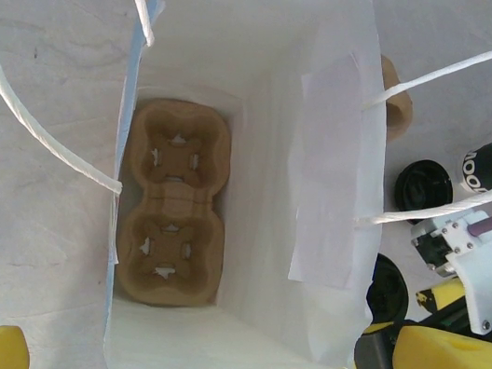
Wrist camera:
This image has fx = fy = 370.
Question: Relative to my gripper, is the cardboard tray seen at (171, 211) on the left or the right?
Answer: left

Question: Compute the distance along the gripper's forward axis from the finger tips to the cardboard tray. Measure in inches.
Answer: 10.6 inches

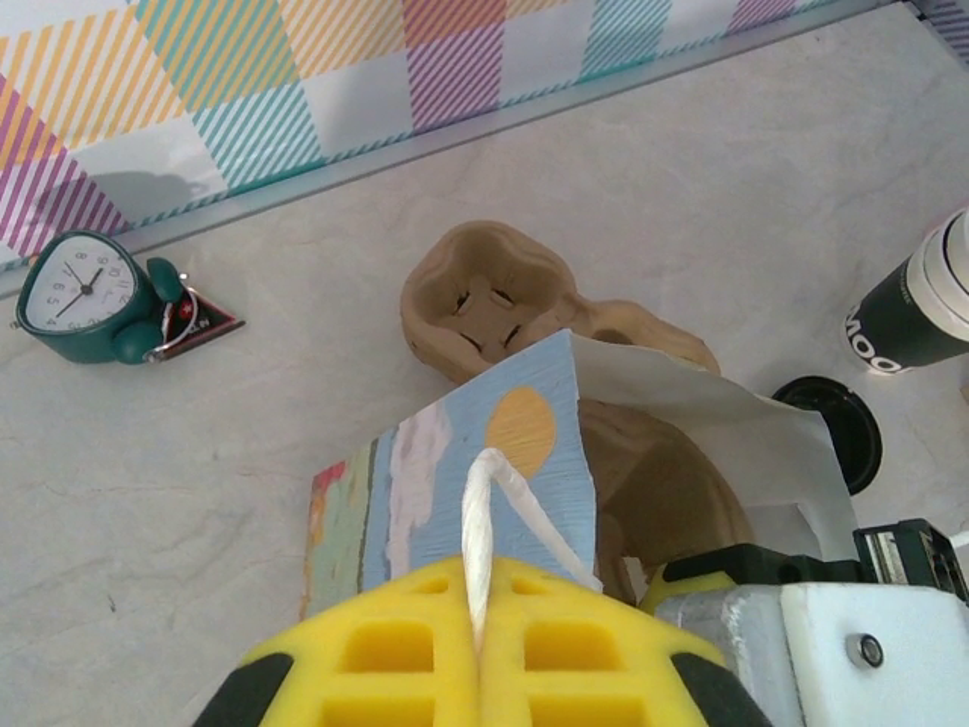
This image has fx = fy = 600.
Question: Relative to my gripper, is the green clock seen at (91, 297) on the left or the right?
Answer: left

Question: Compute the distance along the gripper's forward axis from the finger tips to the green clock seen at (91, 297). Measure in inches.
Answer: 12.8 inches

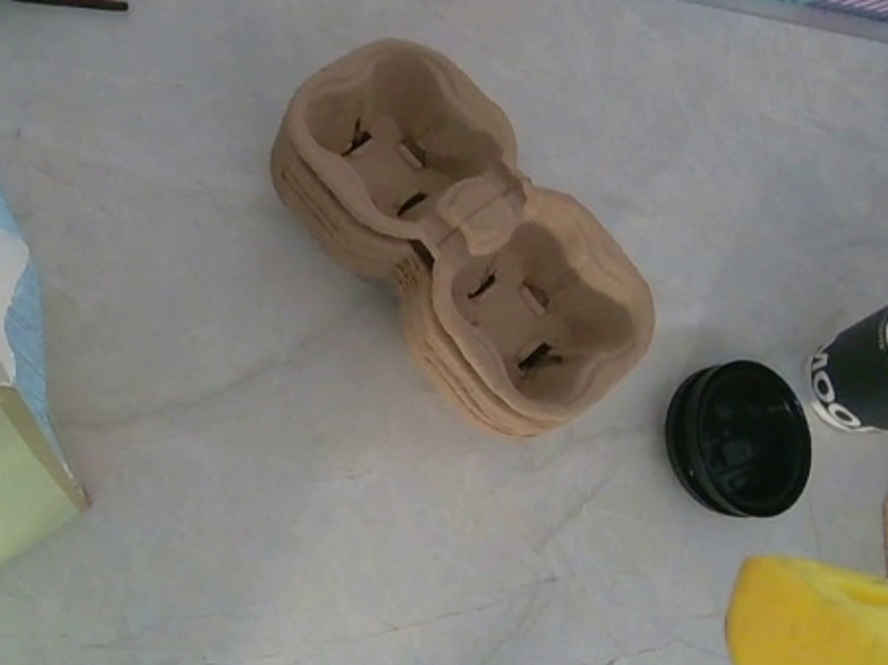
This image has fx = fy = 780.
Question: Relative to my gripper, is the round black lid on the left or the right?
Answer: right

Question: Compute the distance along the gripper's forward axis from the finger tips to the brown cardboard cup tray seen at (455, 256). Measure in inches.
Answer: 10.8 inches

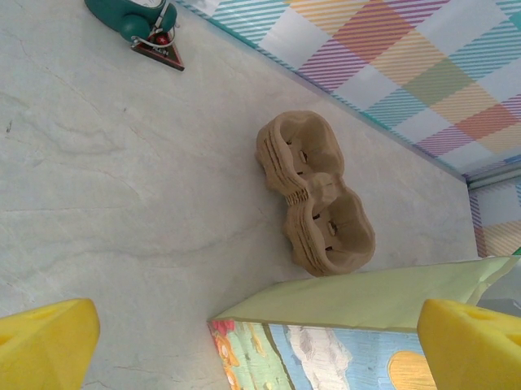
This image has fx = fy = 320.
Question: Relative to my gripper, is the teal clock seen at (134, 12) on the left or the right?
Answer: left

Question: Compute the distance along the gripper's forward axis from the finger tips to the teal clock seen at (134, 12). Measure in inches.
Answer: 14.0 inches

